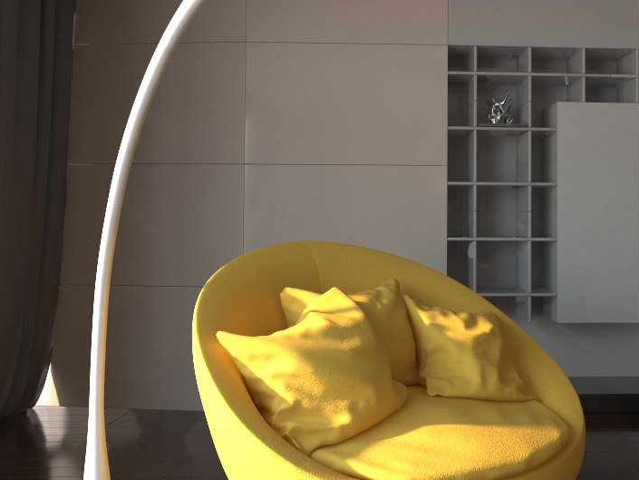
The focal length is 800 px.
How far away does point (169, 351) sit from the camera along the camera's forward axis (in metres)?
4.69

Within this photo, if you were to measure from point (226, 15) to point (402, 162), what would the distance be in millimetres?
1312

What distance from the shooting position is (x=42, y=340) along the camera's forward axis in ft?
14.8

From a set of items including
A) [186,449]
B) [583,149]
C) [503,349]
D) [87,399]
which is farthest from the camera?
[87,399]

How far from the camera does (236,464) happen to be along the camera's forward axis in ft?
7.65

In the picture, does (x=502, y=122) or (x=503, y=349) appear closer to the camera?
(x=503, y=349)

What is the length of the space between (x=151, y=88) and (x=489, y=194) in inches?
115

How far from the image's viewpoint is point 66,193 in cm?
463

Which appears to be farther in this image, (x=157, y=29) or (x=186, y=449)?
(x=157, y=29)

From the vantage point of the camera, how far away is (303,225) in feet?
15.0

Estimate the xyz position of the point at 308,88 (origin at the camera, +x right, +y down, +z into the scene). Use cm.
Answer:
(-6, -86, 454)

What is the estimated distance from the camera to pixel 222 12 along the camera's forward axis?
4.57m

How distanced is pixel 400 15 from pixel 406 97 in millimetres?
474

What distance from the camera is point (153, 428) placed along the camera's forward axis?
14.1ft

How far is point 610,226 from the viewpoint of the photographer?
14.7 feet

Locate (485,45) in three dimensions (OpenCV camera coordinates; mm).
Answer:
(959, -1123, 4494)

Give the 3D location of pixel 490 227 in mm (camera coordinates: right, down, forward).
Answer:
(1063, -77, 4881)

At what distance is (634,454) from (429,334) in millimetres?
1404

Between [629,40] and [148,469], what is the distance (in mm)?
3435

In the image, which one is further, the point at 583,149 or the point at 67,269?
the point at 67,269

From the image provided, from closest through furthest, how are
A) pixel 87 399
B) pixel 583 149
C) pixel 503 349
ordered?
pixel 503 349
pixel 583 149
pixel 87 399

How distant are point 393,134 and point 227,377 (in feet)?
7.85

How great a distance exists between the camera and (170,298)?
184 inches
